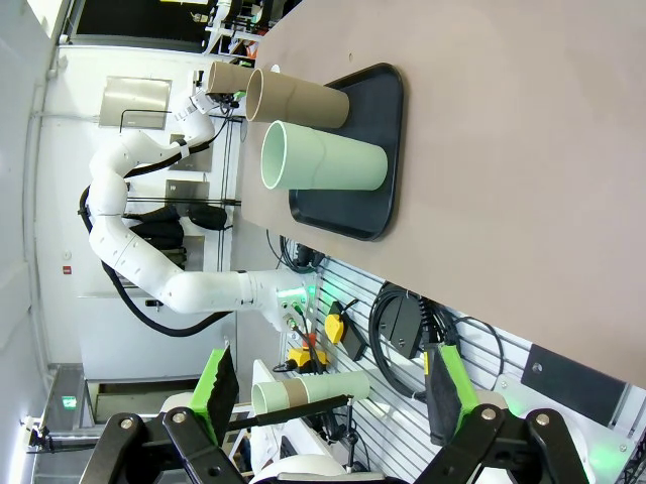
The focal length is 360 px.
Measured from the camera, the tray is 58.8 centimetres away.
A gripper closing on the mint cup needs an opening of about 7.5 centimetres.
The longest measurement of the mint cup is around 17.6 centimetres.
